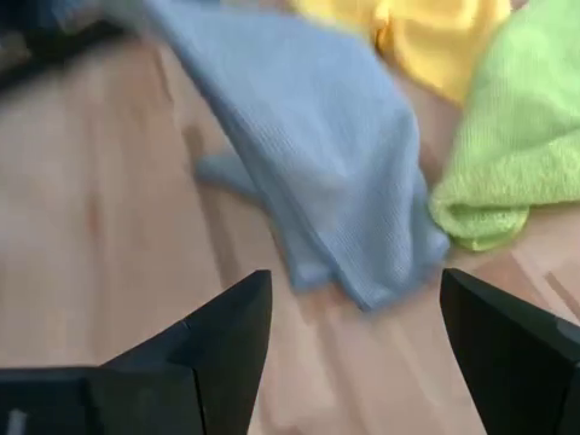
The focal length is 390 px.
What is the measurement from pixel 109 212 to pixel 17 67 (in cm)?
32.2

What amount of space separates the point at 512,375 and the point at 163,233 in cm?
28.4

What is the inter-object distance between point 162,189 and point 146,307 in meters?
0.107

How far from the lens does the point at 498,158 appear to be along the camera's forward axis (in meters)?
0.222

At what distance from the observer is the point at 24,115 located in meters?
0.491

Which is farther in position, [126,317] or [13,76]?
[13,76]

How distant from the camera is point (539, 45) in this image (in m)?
0.254

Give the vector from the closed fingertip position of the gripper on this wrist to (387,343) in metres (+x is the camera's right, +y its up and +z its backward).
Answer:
(0.034, -0.051, -0.105)

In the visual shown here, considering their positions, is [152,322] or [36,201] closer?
[152,322]

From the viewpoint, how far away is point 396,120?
8.95 inches

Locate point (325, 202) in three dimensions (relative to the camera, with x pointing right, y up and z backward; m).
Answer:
(0.021, 0.008, -0.221)

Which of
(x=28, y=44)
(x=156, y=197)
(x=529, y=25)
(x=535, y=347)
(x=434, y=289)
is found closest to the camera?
(x=535, y=347)

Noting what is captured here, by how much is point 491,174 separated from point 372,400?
13.9 cm

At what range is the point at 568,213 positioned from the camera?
214mm

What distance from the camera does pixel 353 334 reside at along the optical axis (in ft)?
0.729

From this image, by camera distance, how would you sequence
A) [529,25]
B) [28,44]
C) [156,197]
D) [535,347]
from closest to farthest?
[535,347] → [529,25] → [156,197] → [28,44]

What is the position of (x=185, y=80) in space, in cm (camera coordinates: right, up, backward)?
(-10.9, 14.4, -42.4)

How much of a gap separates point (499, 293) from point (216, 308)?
63 millimetres

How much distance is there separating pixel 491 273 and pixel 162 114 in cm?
33.6

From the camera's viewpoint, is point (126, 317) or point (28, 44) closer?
point (126, 317)

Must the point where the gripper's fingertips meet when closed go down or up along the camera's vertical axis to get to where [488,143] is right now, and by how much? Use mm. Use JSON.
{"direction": "up", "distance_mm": 67}

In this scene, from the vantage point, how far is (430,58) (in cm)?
30.8

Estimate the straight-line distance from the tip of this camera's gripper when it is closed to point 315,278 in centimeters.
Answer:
13.7

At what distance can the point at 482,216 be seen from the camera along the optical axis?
0.223 metres

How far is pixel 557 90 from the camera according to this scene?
0.236 metres

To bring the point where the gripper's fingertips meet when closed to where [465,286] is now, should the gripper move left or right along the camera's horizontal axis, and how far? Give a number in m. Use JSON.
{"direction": "right", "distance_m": 0.020}

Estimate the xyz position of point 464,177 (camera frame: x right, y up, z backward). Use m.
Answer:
(0.099, 0.023, -0.214)
